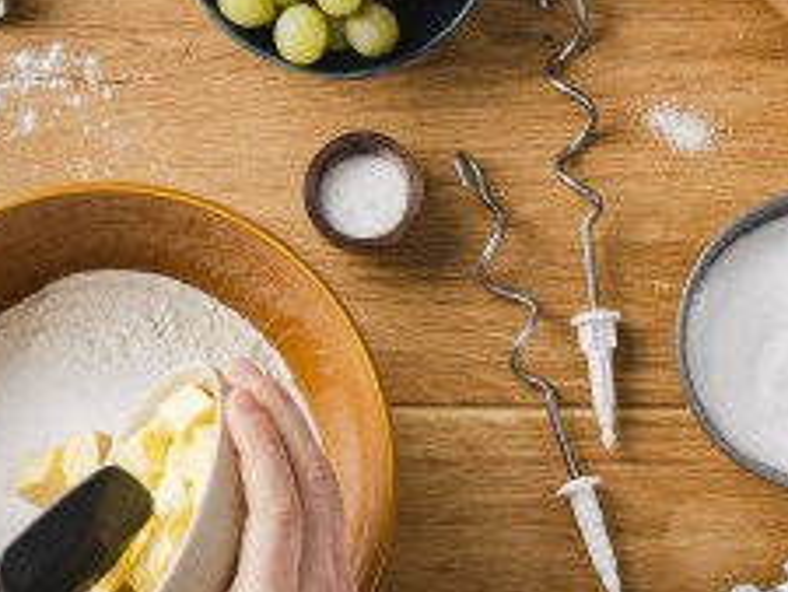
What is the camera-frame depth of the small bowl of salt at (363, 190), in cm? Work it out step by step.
Opposite edges: (302, 190), (424, 190)
Real span across the line of sight: about 7.9 cm
Span in the image = 424 - 302 = 122 px
Focal length: about 1570 px
Depth = focal length * real span / span in the image = 1570 * 7.9 / 122 = 101.7 cm
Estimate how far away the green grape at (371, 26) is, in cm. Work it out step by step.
Opposite edges: (371, 1), (371, 59)
Real span across the line of sight: about 3.7 cm
Span in the image = 59 - 1 = 58 px
Depth = focal length * real span / span in the image = 1570 * 3.7 / 58 = 100.2 cm
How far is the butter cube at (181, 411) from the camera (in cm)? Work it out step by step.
Opposite edges: (154, 420), (215, 399)
Real span across the line of sight: about 3.3 cm
Span in the image = sqrt((215 - 154)^2 + (420 - 399)^2) = 65 px
Depth = focal length * real span / span in the image = 1570 * 3.3 / 65 = 79.7 cm
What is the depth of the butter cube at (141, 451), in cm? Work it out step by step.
Opposite edges: (162, 424), (131, 475)
Real span across the line of sight: about 3.1 cm
Span in the image = sqrt((162 - 131)^2 + (475 - 424)^2) = 60 px
Depth = focal length * real span / span in the image = 1570 * 3.1 / 60 = 81.1 cm
